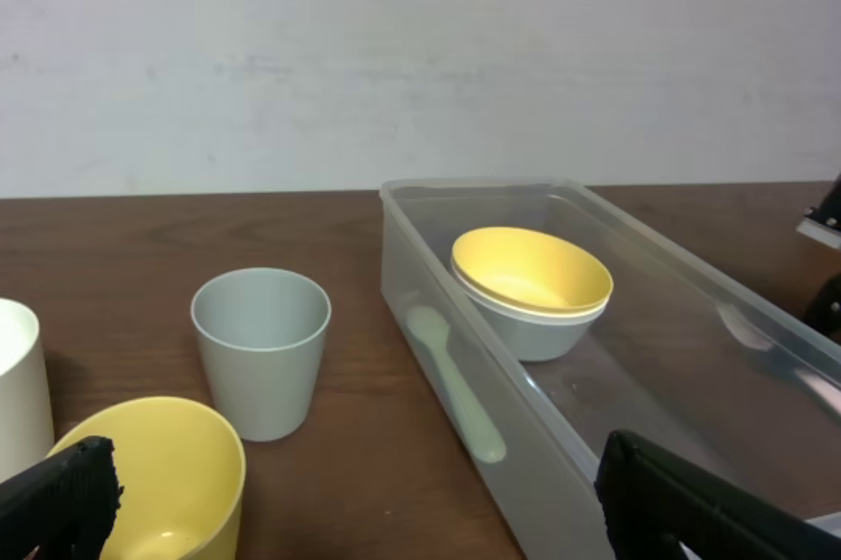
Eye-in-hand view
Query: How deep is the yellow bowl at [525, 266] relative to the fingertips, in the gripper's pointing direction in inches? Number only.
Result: 12.3
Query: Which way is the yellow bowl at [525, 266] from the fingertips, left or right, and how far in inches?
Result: right 5.8
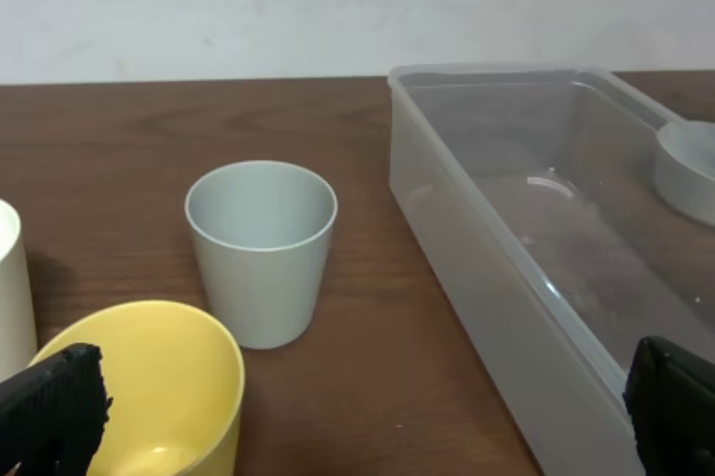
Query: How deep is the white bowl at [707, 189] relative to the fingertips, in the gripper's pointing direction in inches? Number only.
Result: 9.1
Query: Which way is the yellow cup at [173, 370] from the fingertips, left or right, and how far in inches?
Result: left 3.0
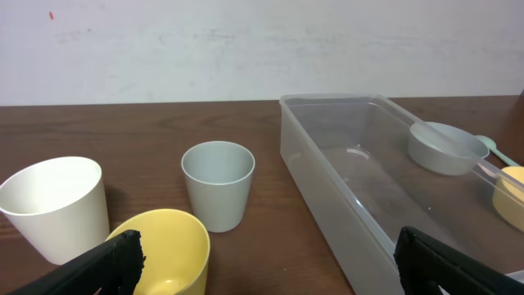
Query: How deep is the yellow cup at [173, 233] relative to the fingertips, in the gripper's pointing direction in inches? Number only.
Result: 4.0
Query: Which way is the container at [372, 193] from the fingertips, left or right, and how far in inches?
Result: right 6.1
